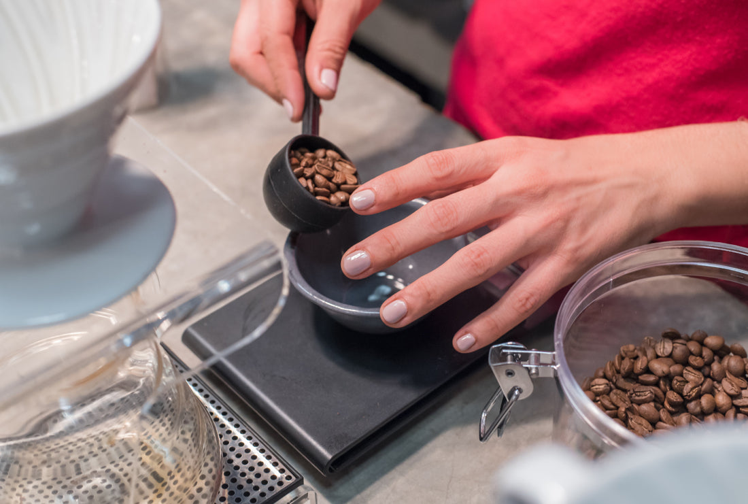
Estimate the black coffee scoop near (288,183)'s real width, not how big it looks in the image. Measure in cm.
roughly 4.4 cm
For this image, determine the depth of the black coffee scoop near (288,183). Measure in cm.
roughly 50.8 cm
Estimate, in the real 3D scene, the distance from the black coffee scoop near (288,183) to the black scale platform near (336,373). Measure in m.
roughly 0.096 m
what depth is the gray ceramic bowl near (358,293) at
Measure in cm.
roughly 56.2 cm
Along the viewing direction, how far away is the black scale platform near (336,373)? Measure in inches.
roughly 20.3 in
